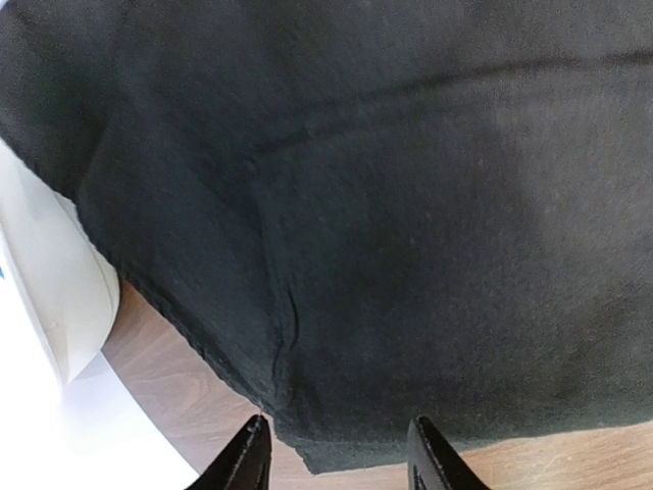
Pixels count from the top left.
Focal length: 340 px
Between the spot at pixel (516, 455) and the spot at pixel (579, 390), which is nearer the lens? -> The spot at pixel (579, 390).
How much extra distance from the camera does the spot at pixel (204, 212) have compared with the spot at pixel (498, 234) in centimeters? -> Approx. 4.1 centimetres.
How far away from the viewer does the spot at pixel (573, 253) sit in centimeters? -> Approx. 8.1 centimetres.
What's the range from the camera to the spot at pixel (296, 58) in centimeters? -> Approx. 9.4 centimetres.
